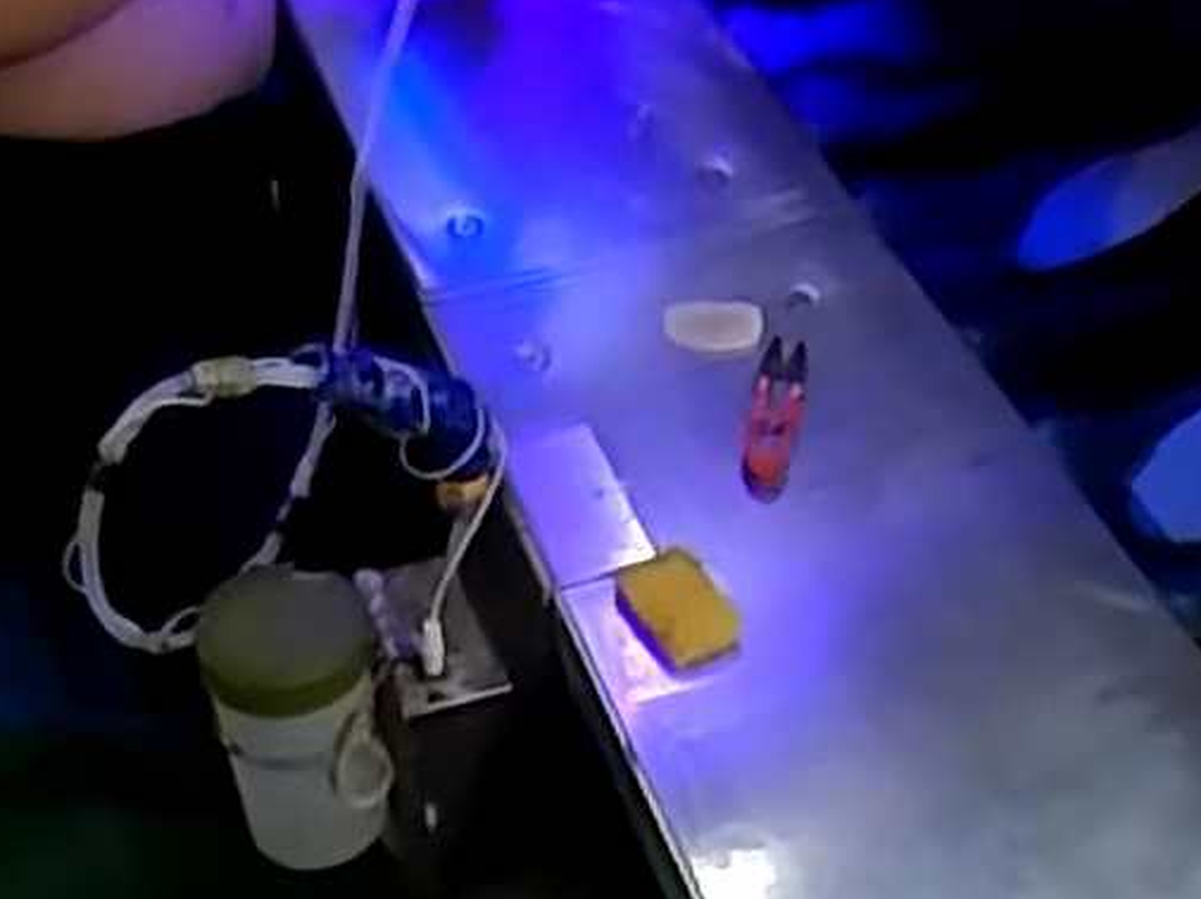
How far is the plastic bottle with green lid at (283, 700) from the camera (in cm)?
79.2
